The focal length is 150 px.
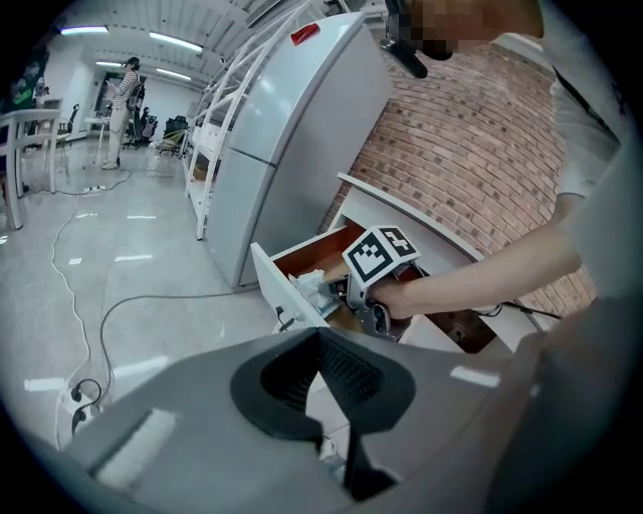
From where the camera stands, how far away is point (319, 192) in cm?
80.0

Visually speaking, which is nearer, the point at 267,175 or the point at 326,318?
the point at 326,318

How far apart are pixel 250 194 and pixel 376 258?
560 millimetres

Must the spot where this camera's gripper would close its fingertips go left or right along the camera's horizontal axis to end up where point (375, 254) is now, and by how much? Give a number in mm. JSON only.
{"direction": "right", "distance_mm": 66}

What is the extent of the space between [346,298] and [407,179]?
81.4 centimetres

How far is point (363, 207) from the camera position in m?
0.37

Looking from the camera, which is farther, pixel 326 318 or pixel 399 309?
pixel 326 318

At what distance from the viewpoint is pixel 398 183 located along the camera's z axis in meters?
0.76

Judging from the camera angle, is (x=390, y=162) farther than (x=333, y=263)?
Yes

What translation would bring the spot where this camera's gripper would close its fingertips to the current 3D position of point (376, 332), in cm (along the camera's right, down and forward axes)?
(7.9, 6.8, 10.3)

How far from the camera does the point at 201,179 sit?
4.785 feet

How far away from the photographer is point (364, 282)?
0.20 m

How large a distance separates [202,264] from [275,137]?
2.654ft

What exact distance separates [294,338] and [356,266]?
0.483 ft

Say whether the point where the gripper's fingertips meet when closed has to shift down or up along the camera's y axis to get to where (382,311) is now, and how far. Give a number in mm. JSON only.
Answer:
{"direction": "down", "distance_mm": 35}

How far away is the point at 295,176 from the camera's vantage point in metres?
0.61

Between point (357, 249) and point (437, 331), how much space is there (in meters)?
0.90

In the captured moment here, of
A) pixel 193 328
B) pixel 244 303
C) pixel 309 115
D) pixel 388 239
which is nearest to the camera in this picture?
pixel 388 239

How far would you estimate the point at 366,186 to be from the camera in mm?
303

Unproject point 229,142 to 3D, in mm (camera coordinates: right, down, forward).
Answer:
(-494, -621, 642)

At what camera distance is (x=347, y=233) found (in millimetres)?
463

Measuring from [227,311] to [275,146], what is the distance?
74.4 centimetres

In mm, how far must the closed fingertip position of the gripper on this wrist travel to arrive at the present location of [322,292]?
203

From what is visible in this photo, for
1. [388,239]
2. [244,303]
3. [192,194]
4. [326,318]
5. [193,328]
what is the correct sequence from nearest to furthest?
[388,239] < [326,318] < [193,328] < [244,303] < [192,194]

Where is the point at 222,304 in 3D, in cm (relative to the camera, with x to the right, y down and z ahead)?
(-48.2, 24.6, 65.6)

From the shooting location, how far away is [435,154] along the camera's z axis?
24.32 inches

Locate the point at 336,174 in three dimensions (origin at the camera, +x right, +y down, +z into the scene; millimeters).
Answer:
(91, -459, 794)
